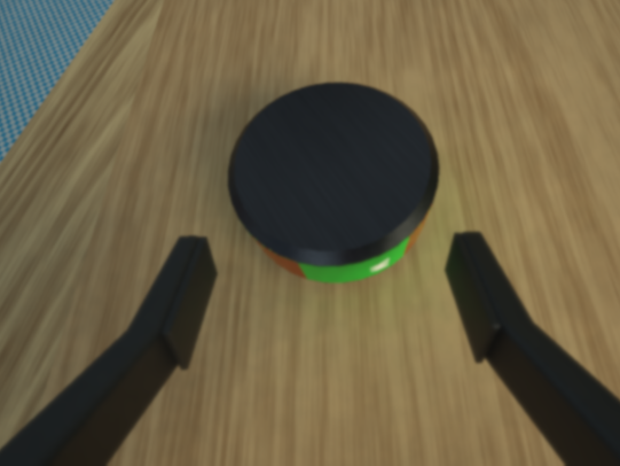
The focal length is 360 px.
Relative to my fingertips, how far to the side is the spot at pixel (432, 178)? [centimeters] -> right by 3.8 centimeters
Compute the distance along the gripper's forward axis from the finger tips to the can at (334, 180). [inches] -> 1.5 inches
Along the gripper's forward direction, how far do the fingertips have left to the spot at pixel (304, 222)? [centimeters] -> 2.4 centimeters
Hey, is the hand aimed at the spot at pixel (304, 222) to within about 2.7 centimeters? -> yes
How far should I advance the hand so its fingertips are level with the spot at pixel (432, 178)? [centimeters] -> 3.7 centimeters
